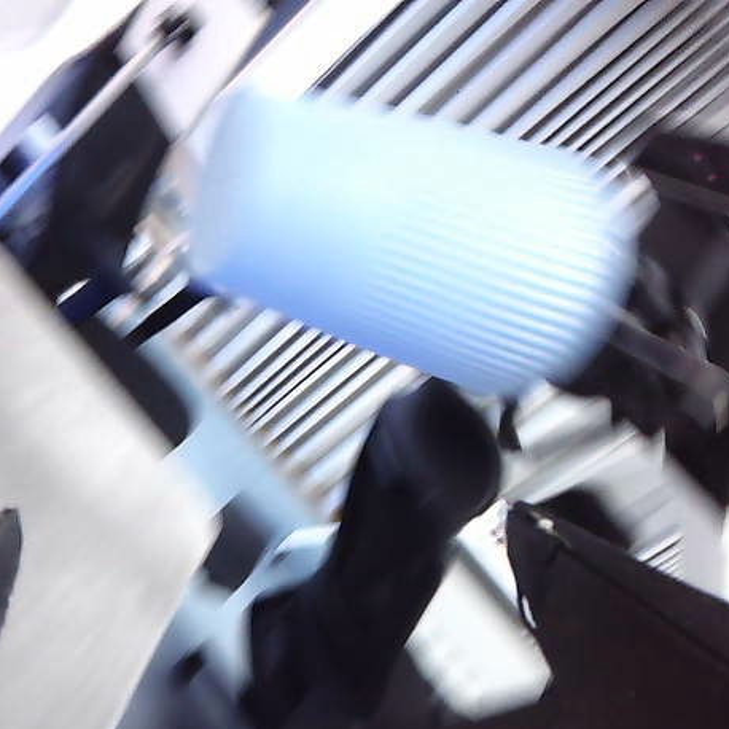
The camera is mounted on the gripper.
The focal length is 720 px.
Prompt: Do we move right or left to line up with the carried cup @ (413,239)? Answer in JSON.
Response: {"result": "right"}

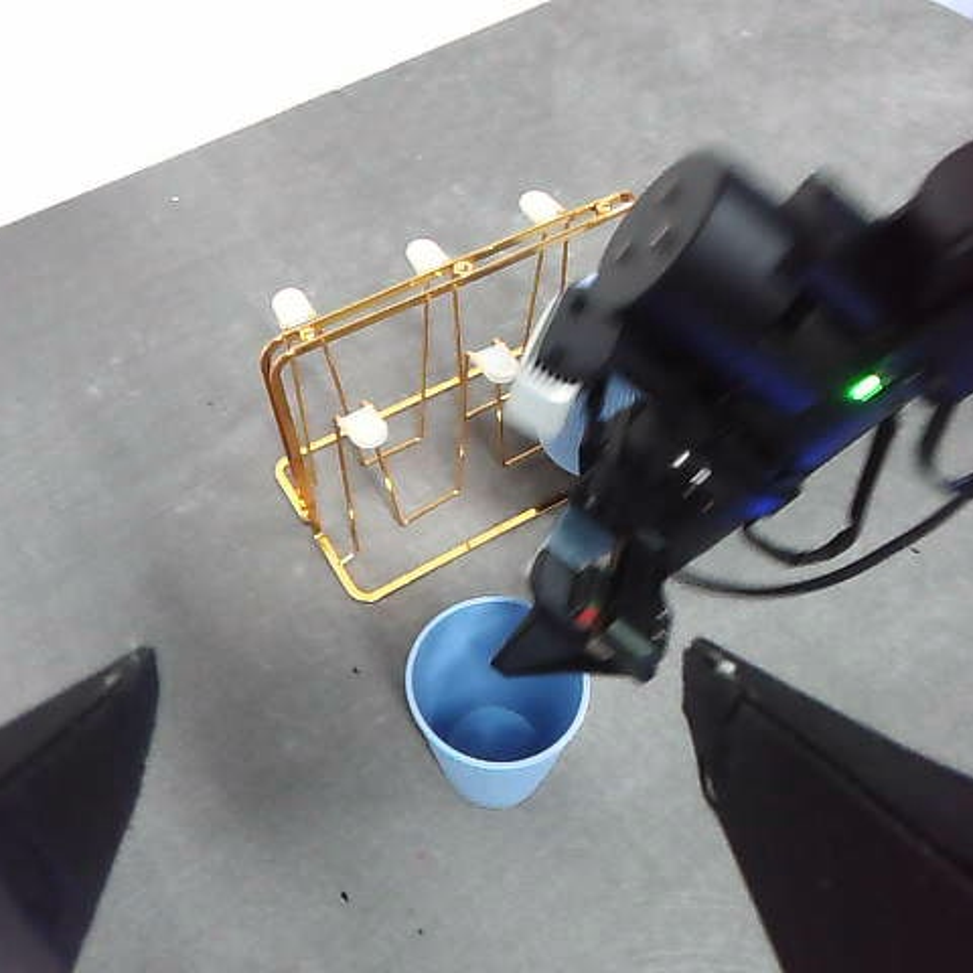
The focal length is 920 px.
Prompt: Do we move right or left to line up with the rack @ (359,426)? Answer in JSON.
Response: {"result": "left"}

